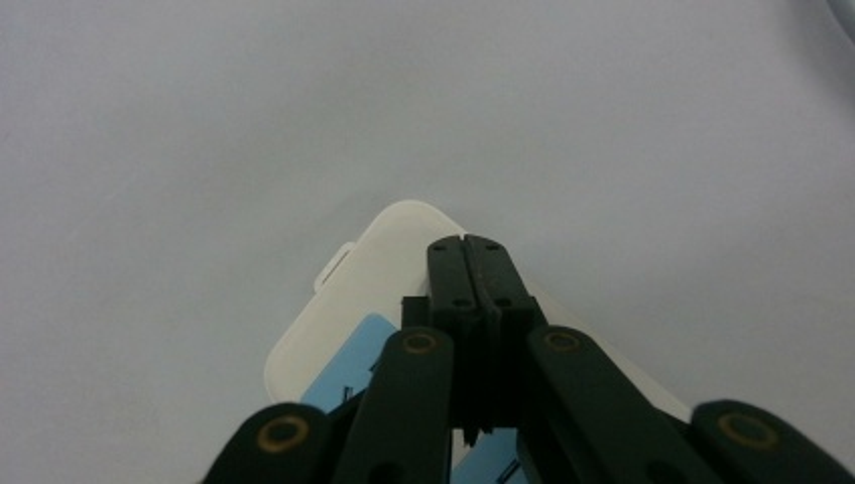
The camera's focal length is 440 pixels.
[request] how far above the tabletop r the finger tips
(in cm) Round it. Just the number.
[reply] 3
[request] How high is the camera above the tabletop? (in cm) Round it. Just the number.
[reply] 14
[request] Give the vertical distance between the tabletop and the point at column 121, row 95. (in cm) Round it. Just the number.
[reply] 0
